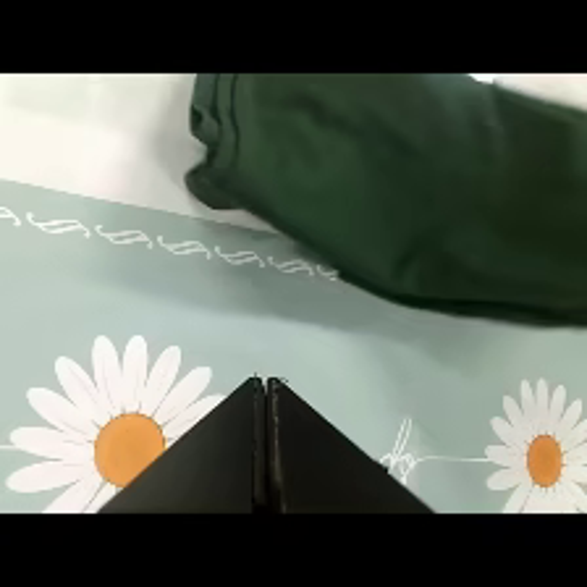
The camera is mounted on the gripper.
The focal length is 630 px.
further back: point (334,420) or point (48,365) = point (334,420)
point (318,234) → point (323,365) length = 3.2 in
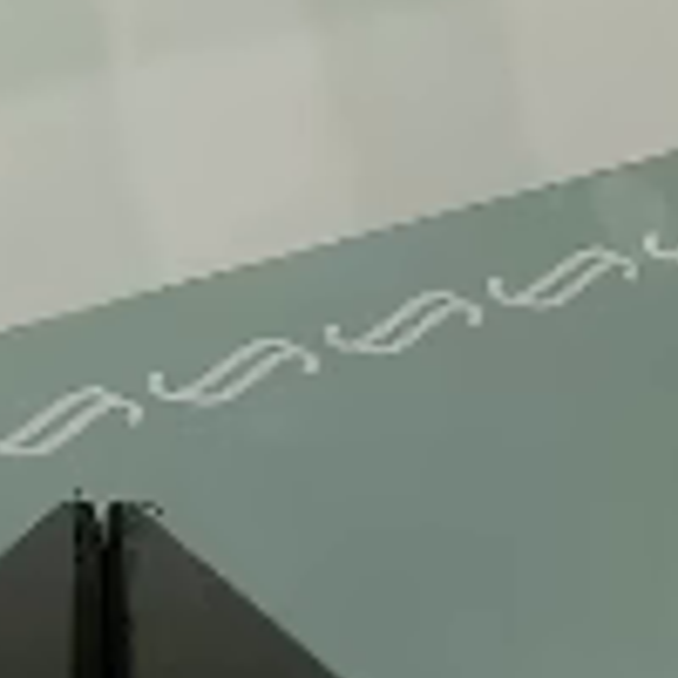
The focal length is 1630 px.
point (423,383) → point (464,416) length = 0.4 in
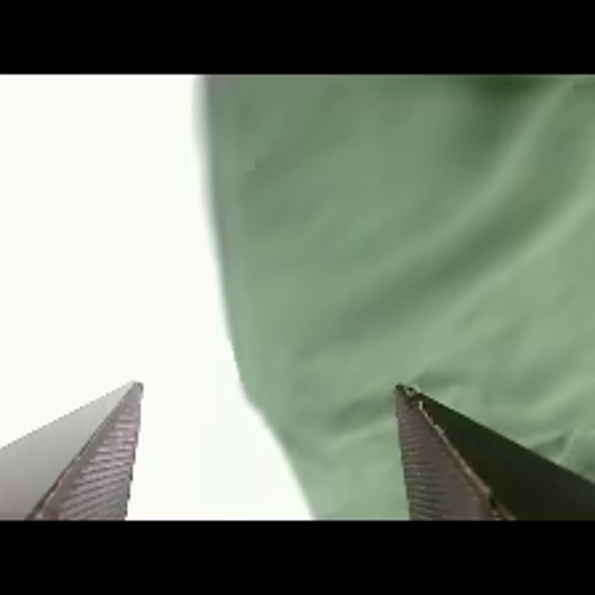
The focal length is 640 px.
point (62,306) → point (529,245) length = 7.3 in
